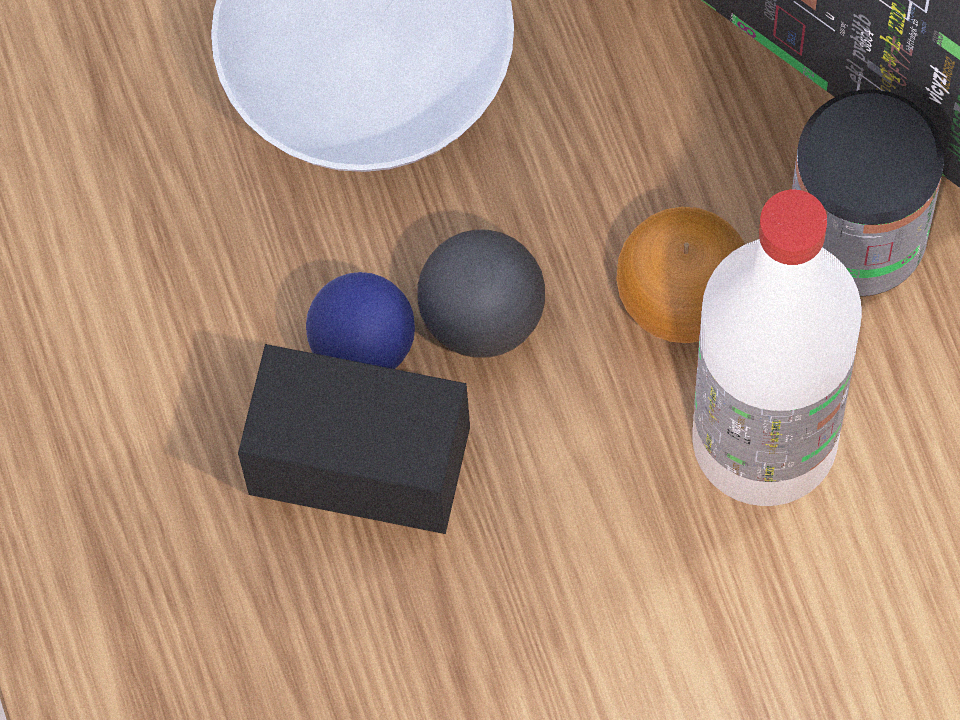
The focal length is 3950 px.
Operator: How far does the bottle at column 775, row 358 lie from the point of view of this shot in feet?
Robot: Depth: 6.1 ft.
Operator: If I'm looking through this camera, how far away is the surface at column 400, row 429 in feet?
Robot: Around 6.5 ft.
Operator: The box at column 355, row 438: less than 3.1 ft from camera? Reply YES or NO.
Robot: NO
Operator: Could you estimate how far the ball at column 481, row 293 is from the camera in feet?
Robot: I'd estimate 6.6 ft.
